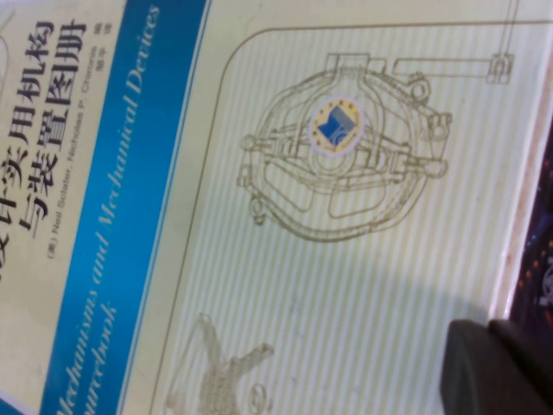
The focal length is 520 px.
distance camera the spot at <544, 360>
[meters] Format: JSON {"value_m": 0.095}
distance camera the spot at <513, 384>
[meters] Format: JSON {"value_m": 0.088}
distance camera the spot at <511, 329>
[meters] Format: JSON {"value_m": 0.108}
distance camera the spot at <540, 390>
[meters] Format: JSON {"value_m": 0.088}
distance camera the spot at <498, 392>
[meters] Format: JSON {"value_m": 0.085}
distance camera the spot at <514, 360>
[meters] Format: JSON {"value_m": 0.096}
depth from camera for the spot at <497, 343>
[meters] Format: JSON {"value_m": 0.102}
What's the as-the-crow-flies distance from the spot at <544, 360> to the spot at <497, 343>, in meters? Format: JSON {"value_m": 0.009}
